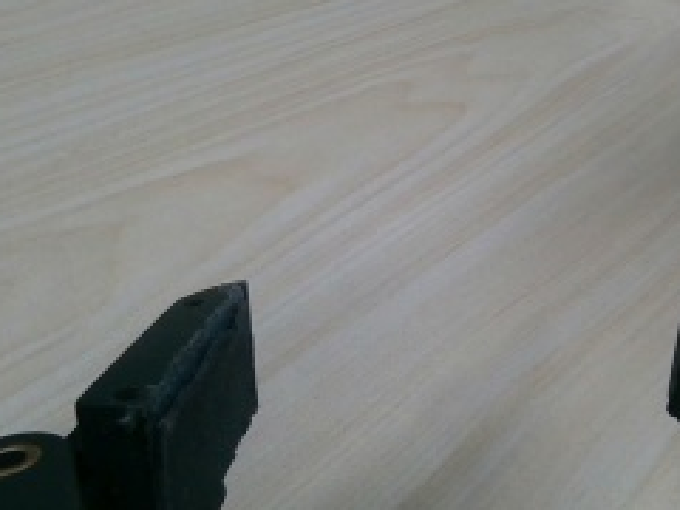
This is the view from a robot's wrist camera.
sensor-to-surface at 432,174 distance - 21.2 centimeters
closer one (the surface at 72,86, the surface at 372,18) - the surface at 72,86
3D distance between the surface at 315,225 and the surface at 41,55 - 11.5 centimeters
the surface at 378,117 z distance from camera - 22.8 centimeters
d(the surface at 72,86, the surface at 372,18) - 12.3 centimeters
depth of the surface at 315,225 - 19.2 centimeters
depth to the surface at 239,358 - 9.5 centimeters
